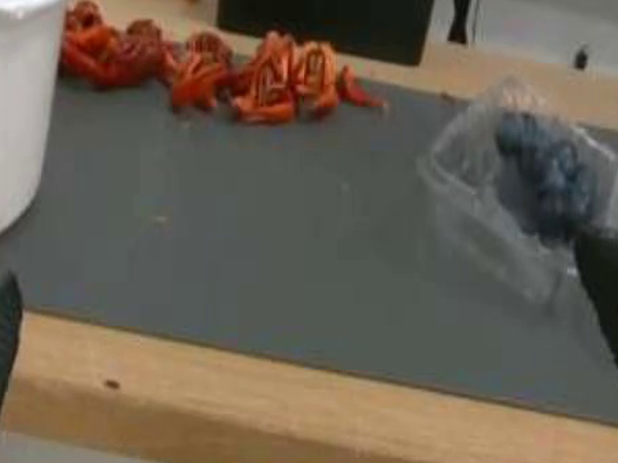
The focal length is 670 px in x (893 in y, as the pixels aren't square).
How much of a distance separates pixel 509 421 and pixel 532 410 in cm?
1.5

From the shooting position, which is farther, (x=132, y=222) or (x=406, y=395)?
(x=132, y=222)

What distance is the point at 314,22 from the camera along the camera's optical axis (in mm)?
711

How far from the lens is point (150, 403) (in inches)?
9.53

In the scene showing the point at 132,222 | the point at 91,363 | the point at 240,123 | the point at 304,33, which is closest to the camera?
the point at 91,363

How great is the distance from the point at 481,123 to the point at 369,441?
24.7cm

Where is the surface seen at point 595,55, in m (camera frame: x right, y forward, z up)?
(1.303, 3.202, 0.610)

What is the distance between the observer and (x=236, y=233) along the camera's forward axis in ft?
1.17

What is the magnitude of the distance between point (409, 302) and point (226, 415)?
0.12 metres

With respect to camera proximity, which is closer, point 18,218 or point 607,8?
point 18,218

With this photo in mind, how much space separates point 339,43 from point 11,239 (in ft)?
1.56

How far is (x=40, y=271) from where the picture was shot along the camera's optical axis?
290mm

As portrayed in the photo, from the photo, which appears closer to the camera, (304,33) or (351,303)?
(351,303)

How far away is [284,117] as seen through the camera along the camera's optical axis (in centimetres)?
50.5

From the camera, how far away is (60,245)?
311 mm

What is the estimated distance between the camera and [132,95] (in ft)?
1.61

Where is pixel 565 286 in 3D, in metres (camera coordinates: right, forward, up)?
(0.134, 0.370, -0.022)

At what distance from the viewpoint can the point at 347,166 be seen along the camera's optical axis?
1.524 ft

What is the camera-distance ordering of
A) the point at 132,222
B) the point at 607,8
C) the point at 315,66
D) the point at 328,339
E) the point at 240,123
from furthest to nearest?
the point at 607,8 → the point at 315,66 → the point at 240,123 → the point at 132,222 → the point at 328,339

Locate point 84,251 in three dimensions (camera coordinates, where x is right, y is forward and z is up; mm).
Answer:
(-109, 312, -7)

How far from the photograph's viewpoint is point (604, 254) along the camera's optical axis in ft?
0.39

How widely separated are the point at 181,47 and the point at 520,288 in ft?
1.12

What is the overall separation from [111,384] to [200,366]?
3.7cm
